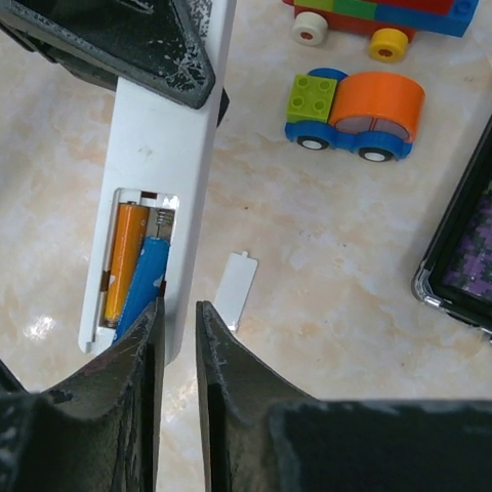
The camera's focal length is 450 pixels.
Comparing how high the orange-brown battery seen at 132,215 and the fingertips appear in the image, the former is higher.
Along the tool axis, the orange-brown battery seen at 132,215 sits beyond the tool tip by 3.0 centimetres.
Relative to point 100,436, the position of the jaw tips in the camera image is higher.
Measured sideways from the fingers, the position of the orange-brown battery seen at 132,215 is 1.7 centimetres to the left.
